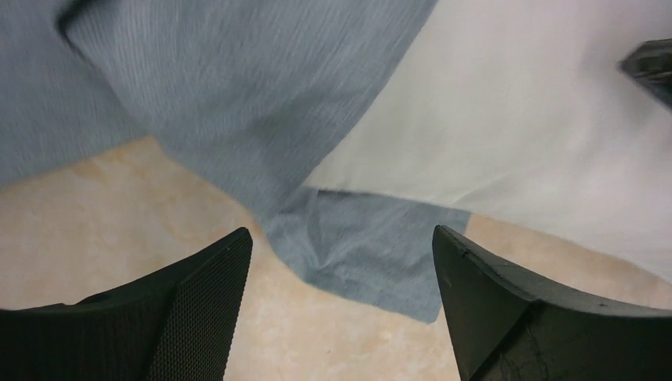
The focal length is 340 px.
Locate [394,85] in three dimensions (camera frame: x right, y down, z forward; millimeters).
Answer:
(26, -52, 170)

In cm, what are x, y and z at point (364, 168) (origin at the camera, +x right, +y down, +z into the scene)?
(1.4, -1.4, 21.7)

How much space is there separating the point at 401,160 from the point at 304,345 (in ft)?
0.697

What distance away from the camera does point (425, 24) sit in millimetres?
152

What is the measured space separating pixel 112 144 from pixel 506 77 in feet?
0.938

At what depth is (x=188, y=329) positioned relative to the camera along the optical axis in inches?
3.53

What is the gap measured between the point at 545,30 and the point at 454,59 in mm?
42

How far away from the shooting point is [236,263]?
12.9 cm

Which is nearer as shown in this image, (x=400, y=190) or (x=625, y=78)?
(x=625, y=78)

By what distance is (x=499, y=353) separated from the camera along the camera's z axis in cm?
8.7

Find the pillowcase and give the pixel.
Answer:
[238, 95]

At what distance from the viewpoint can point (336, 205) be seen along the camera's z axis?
1.022ft

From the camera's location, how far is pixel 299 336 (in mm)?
318

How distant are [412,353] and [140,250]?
27.3 cm

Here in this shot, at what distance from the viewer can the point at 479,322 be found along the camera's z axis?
0.099 m

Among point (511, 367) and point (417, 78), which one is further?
point (417, 78)

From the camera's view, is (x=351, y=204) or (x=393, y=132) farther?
(x=351, y=204)

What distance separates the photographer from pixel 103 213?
0.275 m
